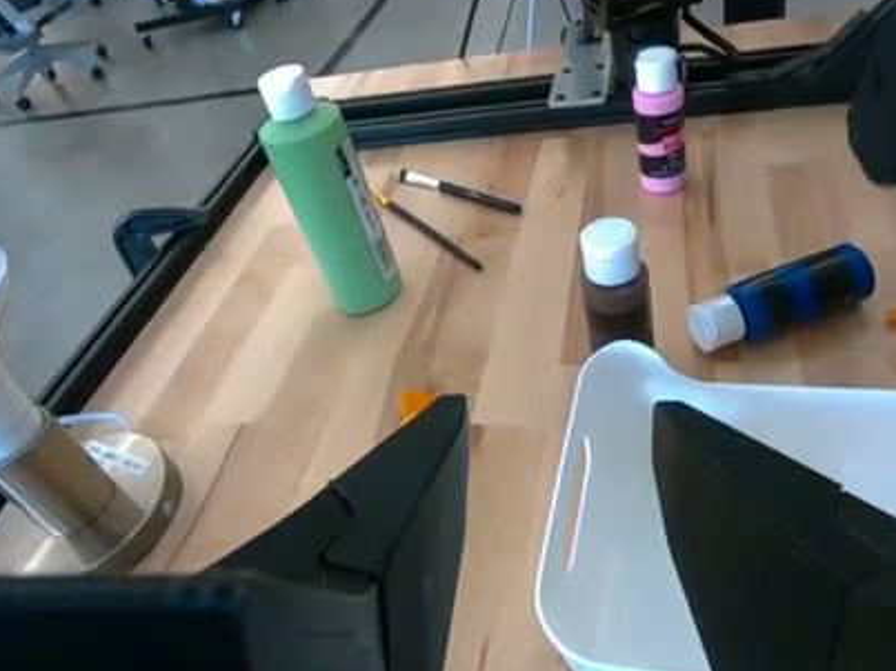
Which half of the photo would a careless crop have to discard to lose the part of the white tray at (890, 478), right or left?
Right
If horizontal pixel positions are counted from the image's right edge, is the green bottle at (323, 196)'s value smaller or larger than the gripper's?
Larger
